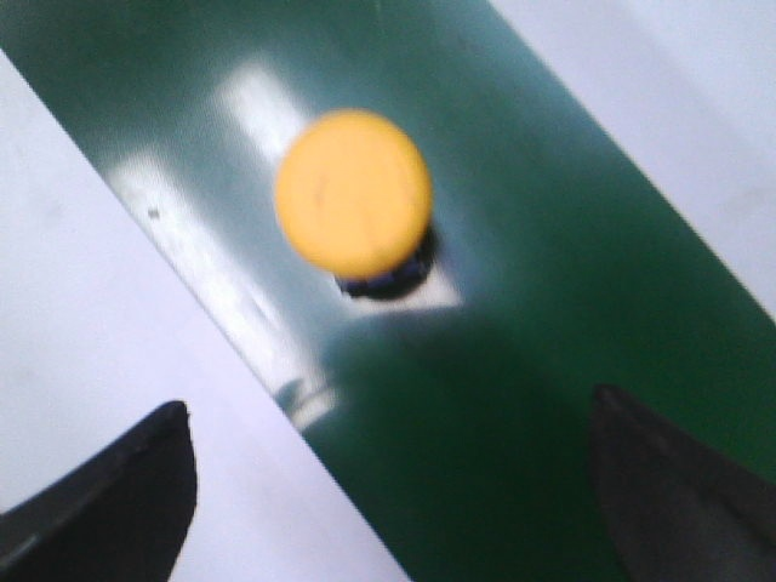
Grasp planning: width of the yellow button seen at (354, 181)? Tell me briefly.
The real-world width of the yellow button seen at (354, 181) is close to 38 mm.
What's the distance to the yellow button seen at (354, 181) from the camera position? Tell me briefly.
The range from the camera to the yellow button seen at (354, 181) is 137 mm.
